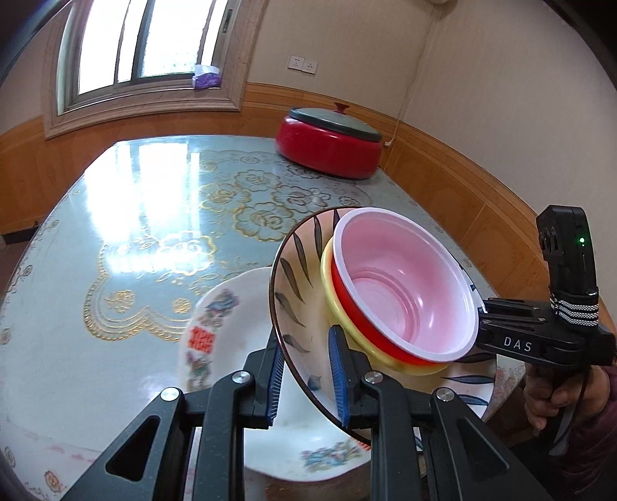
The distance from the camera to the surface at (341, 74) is 1.102 m.
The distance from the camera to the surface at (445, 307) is 0.152 m.
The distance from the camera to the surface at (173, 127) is 1.037 m.
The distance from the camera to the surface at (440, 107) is 1.086 m.
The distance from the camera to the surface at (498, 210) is 0.900 m.
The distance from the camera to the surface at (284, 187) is 0.499 m.
